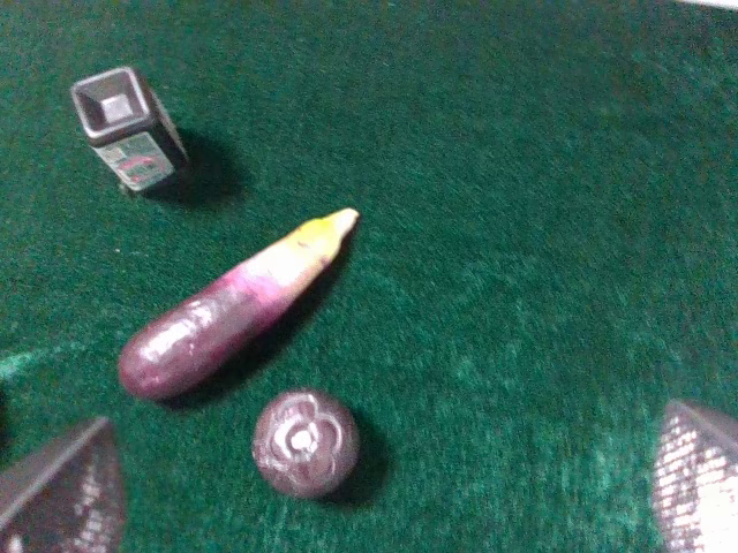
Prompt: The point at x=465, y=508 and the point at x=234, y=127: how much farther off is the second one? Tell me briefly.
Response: Around 6.3cm, I think.

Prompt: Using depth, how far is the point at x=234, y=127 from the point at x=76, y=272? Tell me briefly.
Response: Best guess: 14.1cm.

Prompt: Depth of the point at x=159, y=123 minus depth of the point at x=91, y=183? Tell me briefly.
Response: -6.7cm, approximately.

